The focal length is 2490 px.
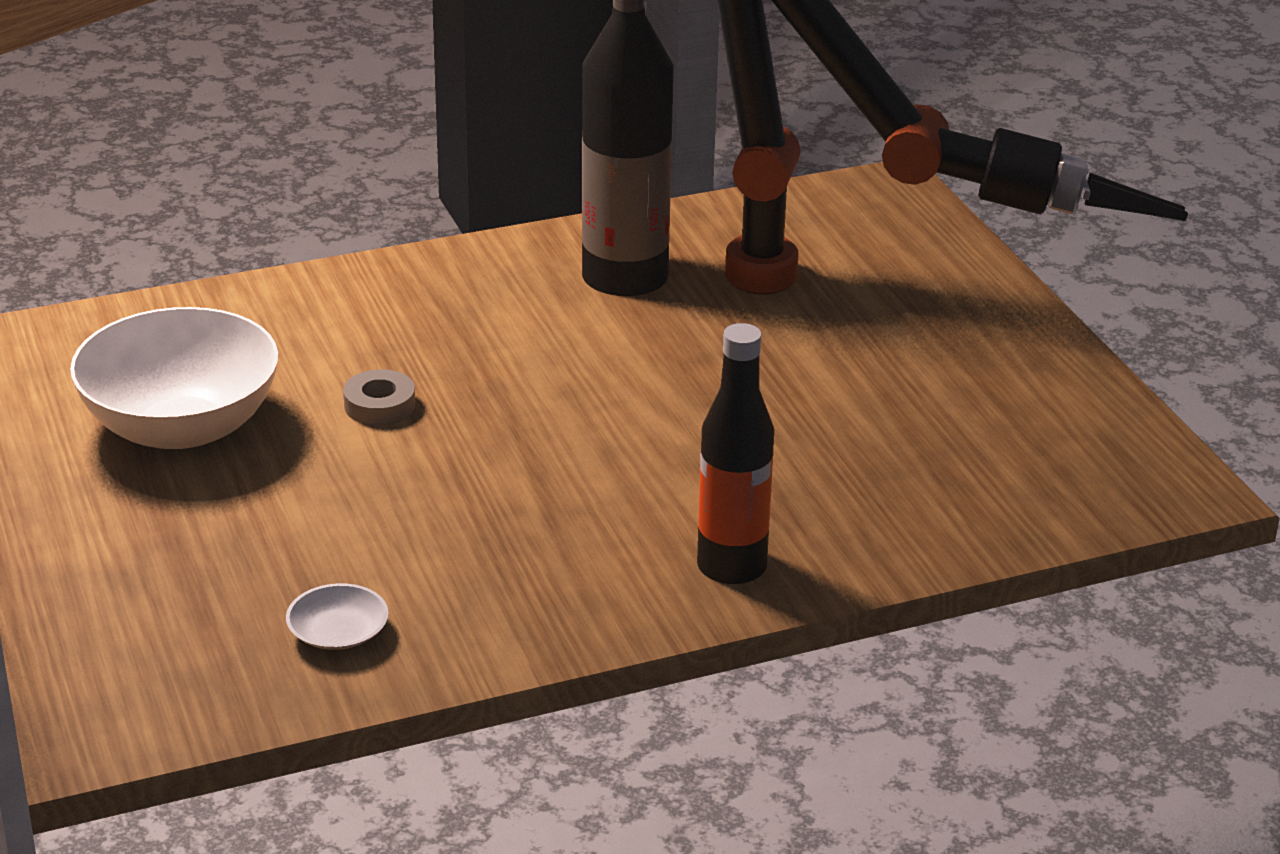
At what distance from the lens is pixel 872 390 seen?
235.9 cm

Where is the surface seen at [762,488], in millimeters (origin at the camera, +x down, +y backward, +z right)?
(51, -2061, 101)

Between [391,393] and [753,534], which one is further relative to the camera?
[391,393]

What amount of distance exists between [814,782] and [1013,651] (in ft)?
1.331

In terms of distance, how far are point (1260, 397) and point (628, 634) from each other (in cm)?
226.6

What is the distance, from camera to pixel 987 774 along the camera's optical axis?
3.290 metres

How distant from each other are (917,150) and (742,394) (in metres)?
0.453

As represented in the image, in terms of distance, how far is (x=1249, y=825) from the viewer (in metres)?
3.217

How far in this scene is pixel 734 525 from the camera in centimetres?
207.2

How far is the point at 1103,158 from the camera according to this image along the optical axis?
15.560 feet

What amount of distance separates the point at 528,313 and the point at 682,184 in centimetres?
181.7

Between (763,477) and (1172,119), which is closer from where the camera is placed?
(763,477)

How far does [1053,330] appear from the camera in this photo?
245.4 centimetres

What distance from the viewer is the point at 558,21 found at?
4247mm

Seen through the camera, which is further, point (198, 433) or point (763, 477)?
point (198, 433)

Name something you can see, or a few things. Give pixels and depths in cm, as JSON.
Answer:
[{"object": "bottle", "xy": [736, 467], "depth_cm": 203.9}]

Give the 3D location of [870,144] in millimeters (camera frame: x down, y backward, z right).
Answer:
(-542, -4775, 442)

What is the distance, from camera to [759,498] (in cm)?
206.4
